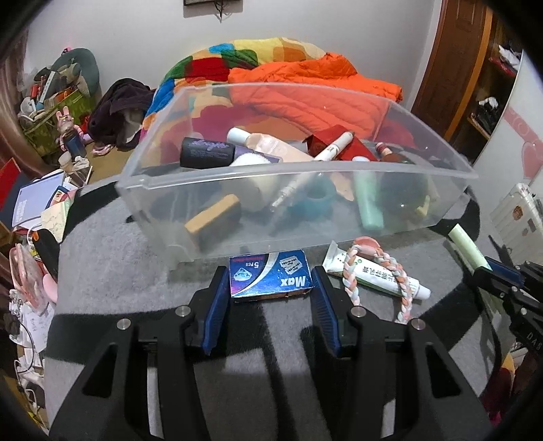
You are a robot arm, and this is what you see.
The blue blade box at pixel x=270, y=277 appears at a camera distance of 11.8 centimetres.
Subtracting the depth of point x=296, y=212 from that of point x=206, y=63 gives 44.9 centimetres.
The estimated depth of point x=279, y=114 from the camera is 21.3 centimetres.
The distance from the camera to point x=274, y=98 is 19.7 centimetres.
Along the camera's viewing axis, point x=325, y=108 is 21.5 centimetres out.
